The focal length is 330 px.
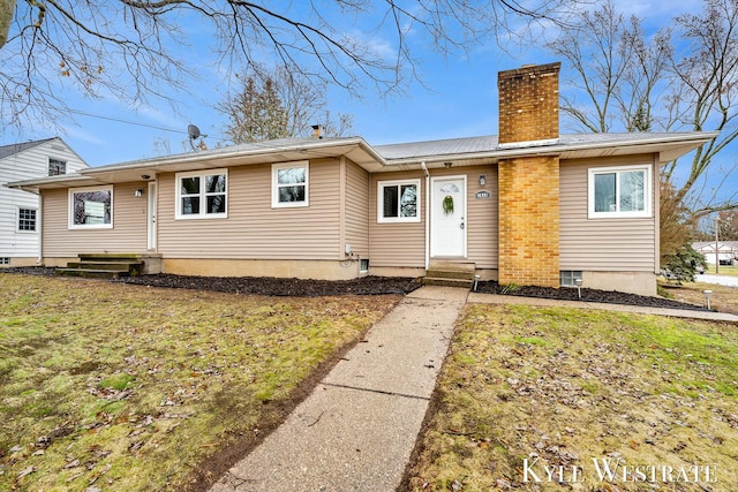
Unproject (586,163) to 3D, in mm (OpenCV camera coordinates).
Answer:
(5171, -1975, 7777)

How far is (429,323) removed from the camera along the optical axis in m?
4.91

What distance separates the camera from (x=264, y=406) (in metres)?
2.65

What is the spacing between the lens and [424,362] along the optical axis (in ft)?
11.7

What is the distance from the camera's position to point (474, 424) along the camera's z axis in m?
2.41

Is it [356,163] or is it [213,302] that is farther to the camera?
[356,163]

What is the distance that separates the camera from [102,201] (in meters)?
11.4

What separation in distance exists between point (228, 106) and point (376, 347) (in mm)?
17114

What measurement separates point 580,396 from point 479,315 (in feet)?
7.88

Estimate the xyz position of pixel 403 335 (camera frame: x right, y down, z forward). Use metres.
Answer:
(0.46, 1.20, 4.38)

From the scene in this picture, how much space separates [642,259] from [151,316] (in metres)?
9.91

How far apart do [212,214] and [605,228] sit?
33.4 feet

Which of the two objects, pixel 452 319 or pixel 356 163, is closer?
pixel 452 319

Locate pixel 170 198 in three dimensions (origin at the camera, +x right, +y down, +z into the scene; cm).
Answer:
(-601, -143, 988)

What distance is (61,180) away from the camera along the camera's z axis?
11336 millimetres

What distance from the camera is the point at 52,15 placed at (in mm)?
4324

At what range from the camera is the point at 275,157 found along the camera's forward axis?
830 cm

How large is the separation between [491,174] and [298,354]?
688cm

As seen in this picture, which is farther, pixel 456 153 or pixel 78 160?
pixel 78 160

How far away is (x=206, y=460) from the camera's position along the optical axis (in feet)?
6.61

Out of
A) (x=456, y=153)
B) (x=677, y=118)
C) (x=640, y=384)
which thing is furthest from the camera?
(x=677, y=118)

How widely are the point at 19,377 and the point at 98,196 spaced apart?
11004 millimetres

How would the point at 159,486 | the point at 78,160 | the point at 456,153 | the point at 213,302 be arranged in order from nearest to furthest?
the point at 159,486, the point at 213,302, the point at 456,153, the point at 78,160
